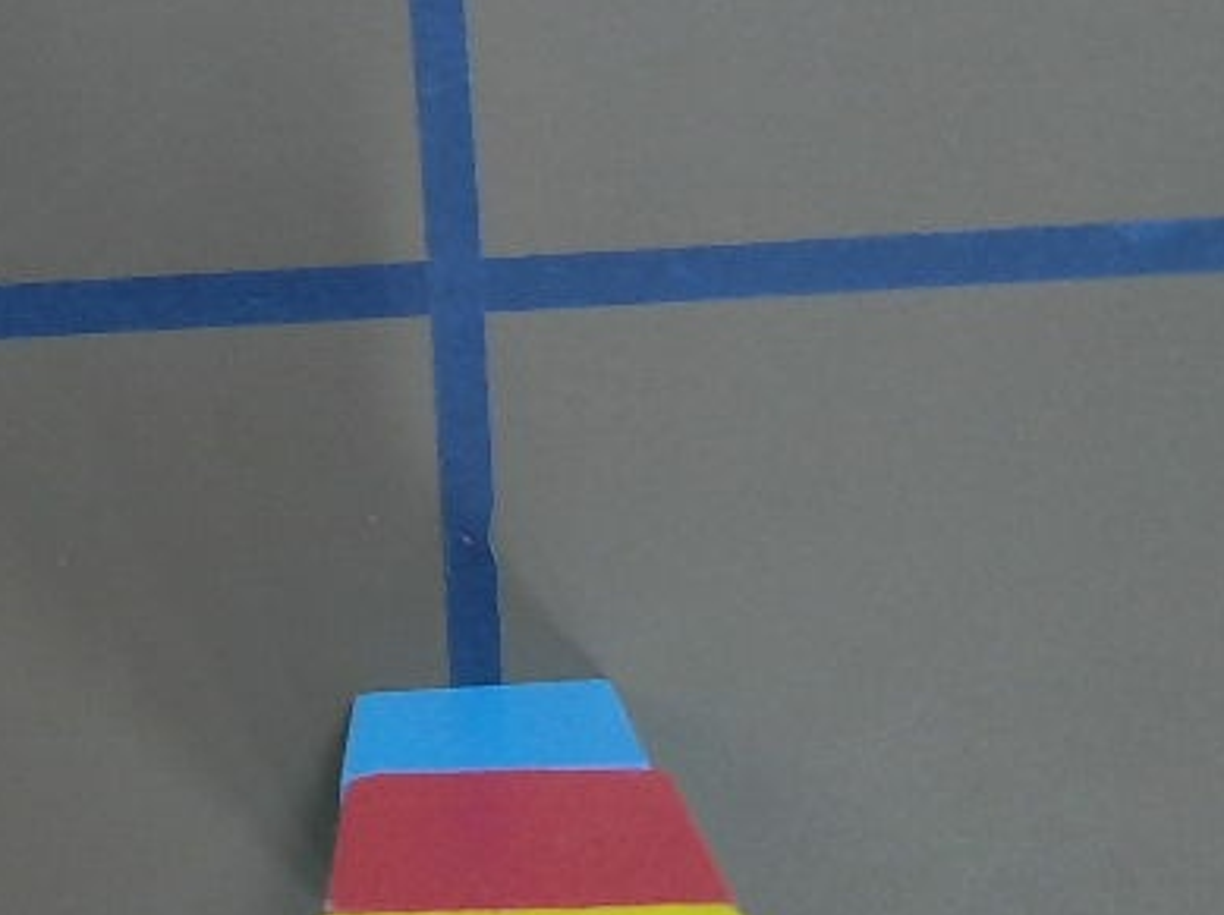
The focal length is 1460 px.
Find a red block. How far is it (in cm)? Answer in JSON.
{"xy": [564, 837], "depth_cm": 19.9}
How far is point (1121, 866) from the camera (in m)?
0.277
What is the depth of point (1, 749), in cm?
27.6
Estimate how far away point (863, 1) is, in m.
0.264
